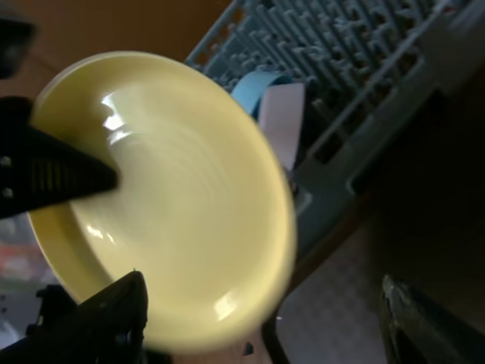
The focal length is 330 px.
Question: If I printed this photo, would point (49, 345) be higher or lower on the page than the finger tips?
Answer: Lower

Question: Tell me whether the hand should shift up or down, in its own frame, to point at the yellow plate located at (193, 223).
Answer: Down

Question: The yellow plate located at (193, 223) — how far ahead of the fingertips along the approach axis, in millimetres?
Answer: 111 mm

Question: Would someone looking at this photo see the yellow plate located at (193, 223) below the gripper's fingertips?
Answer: No

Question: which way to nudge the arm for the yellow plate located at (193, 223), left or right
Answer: Left

